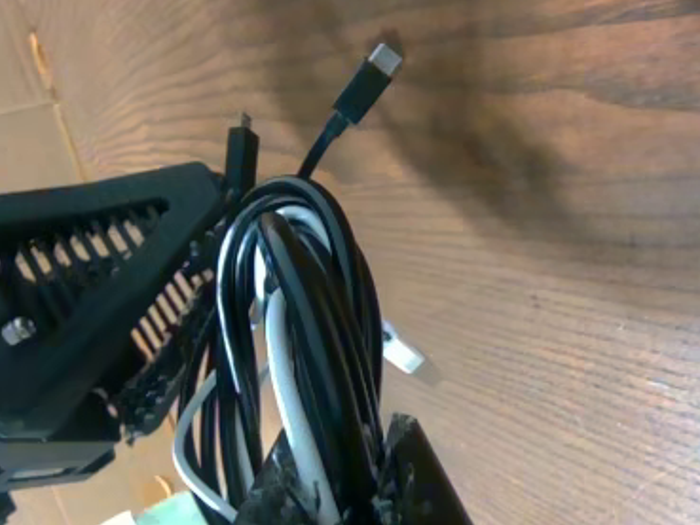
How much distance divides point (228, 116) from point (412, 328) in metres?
0.155

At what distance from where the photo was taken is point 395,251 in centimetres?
22.5

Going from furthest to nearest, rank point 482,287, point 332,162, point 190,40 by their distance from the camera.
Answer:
point 190,40 → point 332,162 → point 482,287

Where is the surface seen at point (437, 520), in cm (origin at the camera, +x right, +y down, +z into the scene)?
(0.9, 2.6, 6.3)

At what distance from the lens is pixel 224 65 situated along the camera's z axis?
0.299m

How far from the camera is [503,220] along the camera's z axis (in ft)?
0.568

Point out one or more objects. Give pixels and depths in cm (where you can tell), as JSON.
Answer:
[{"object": "white cable", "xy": [285, 349]}, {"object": "white plug", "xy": [403, 357], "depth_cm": 24.6}]

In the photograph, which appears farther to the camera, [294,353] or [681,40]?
[681,40]

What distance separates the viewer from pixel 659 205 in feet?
0.433

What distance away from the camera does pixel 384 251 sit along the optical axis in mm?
233

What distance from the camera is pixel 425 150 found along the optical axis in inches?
7.56

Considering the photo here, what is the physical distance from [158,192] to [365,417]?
0.108m

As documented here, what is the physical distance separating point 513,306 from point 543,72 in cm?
6.8

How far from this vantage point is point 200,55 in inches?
12.60

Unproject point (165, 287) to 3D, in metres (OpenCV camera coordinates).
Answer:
(-0.050, 0.007, 0.165)

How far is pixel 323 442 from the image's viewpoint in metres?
0.080

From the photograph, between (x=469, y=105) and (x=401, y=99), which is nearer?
(x=469, y=105)

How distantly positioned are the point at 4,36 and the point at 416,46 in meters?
0.776
